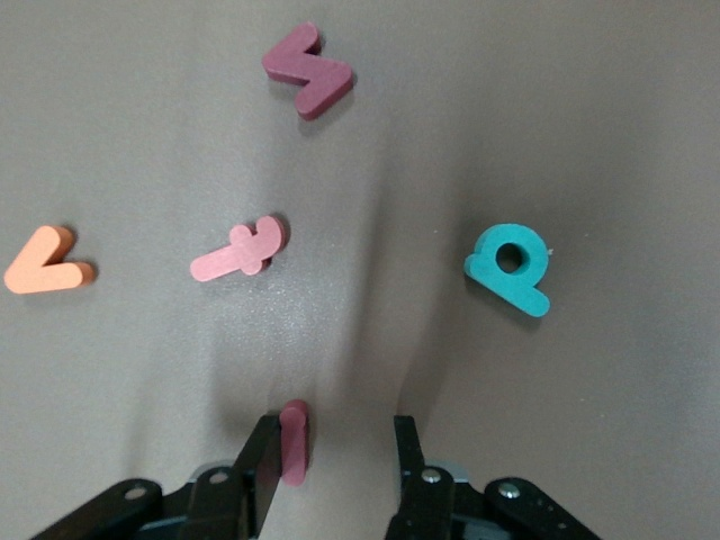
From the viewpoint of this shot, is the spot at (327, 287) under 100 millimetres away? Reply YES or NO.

NO

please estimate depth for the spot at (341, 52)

15.0 centimetres

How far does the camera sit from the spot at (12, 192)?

15.2 centimetres

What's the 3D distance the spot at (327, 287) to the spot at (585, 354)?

9.5 centimetres

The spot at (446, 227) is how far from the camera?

15.3 centimetres

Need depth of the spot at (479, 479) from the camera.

15.8 centimetres

